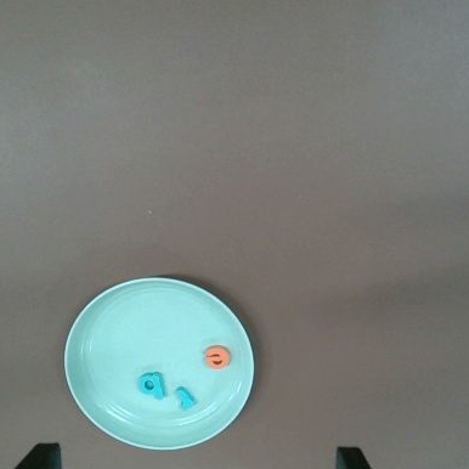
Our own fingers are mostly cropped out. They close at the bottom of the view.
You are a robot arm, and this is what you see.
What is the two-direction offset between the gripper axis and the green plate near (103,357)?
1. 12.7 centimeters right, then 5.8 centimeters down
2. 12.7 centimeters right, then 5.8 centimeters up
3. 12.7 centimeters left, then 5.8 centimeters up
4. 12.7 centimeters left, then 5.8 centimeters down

4

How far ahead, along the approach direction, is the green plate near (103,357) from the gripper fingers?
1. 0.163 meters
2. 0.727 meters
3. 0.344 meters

3

